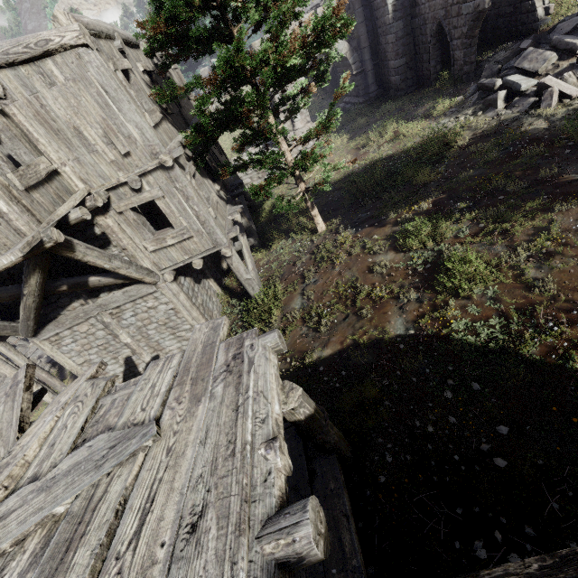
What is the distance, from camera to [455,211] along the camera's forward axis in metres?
8.32

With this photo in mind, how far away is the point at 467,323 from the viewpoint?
231 inches

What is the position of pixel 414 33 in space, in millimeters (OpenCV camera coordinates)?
(7023, -14222, 16109)

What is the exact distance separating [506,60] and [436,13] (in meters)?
4.31

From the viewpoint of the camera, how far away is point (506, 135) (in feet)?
30.8

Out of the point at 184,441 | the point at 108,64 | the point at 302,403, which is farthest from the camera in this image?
the point at 108,64

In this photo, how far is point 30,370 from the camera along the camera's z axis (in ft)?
13.6

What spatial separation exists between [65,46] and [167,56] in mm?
3253

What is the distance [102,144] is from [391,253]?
797cm

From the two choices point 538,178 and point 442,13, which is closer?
point 538,178

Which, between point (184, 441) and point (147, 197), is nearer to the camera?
point (184, 441)

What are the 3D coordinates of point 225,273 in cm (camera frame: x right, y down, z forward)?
(-320, -80, 1455)

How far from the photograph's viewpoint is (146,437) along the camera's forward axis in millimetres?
2449

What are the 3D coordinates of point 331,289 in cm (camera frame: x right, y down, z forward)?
(130, 1, 879)

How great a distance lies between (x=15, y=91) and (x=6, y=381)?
659 inches

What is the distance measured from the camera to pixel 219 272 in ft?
45.7

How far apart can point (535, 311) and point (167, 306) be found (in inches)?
374

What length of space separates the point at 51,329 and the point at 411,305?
11.0 metres

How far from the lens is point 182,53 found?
8375 millimetres

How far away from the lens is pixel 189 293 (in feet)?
33.1

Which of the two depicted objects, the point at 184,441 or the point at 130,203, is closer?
the point at 184,441

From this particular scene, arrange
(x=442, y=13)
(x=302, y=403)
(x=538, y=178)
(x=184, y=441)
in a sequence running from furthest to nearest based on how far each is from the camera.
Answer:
1. (x=442, y=13)
2. (x=538, y=178)
3. (x=302, y=403)
4. (x=184, y=441)

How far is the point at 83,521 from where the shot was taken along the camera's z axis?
204 cm
